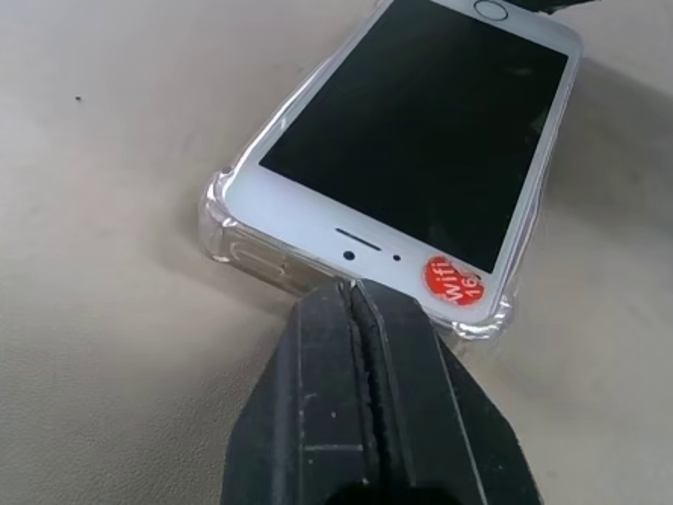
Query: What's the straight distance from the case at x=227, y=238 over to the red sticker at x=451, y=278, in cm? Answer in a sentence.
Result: Measured in 3D, the distance from the case at x=227, y=238 to the red sticker at x=451, y=278 is 4.1cm.
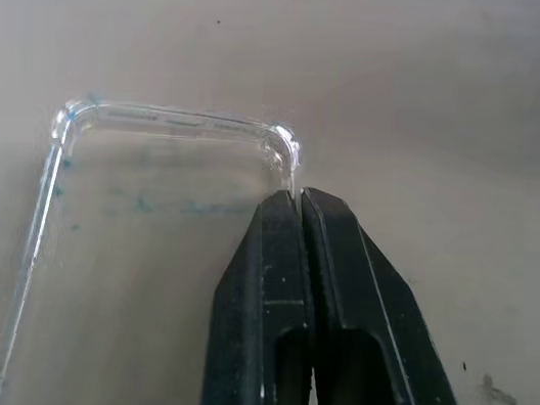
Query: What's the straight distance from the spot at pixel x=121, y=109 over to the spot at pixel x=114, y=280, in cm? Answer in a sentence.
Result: Measured in 3D, the distance from the spot at pixel x=121, y=109 to the spot at pixel x=114, y=280 is 4.8cm.
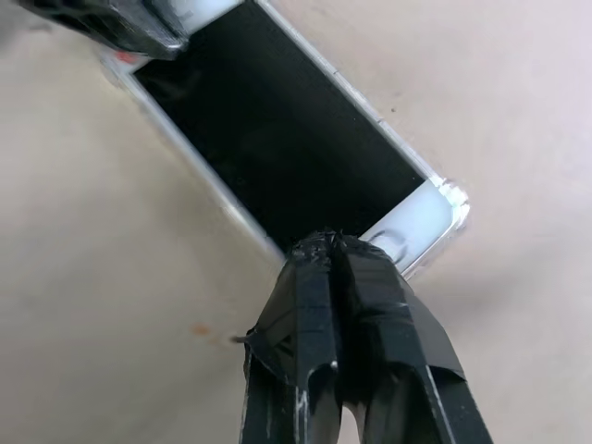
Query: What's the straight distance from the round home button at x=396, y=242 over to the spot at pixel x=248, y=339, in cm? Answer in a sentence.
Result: Measured in 3D, the distance from the round home button at x=396, y=242 to the spot at pixel x=248, y=339 is 5.7cm.
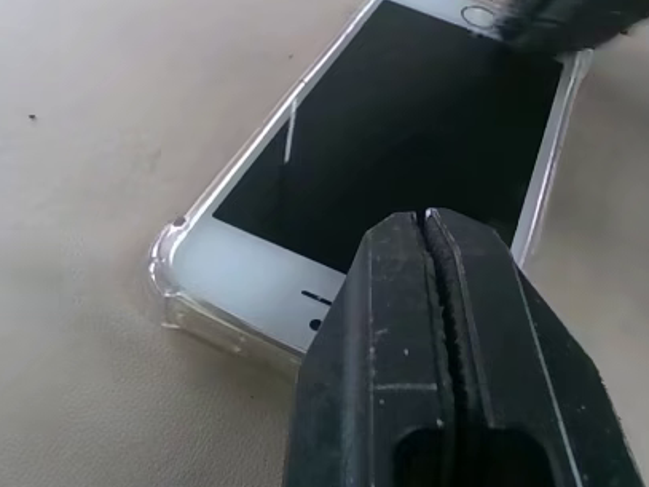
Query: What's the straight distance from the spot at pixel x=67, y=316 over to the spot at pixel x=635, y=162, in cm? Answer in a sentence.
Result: Measured in 3D, the distance from the spot at pixel x=67, y=316 to the spot at pixel x=635, y=162 is 12.4cm.
